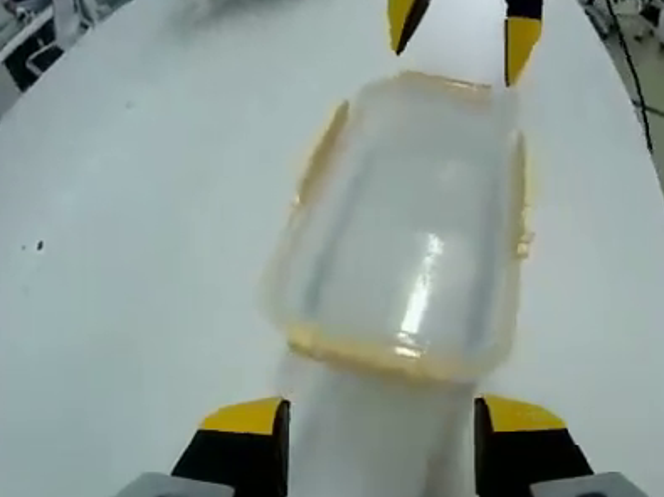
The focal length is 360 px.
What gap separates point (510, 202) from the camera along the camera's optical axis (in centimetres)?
23.6

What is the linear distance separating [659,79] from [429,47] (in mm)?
2416

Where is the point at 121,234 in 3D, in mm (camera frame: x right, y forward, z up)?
(-187, 275, 10)

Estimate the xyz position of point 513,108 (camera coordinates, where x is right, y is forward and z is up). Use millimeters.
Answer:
(168, 288, 134)

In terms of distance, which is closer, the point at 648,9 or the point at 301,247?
the point at 301,247

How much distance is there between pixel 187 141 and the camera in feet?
1.050

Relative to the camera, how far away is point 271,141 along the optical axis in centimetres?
29.9

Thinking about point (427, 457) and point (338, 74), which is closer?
point (427, 457)

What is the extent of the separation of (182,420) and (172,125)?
288mm

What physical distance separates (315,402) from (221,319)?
0.081m

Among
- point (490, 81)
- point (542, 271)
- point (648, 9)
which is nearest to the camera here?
point (542, 271)

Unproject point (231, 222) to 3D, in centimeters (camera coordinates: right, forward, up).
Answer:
(-7.7, 26.2, 1.9)

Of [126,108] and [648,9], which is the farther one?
[648,9]

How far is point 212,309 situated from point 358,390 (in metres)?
0.109

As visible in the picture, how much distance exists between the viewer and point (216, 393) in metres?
0.200

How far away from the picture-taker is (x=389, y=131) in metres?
0.287

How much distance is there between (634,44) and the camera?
159.9 centimetres

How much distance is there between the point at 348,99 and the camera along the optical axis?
12.43 inches

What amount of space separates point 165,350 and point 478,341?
7.96 inches

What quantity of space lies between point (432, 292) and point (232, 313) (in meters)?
0.128

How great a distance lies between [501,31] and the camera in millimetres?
370

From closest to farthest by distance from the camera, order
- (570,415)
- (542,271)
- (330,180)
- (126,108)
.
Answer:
1. (570,415)
2. (542,271)
3. (330,180)
4. (126,108)

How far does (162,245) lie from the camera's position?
10.28 inches
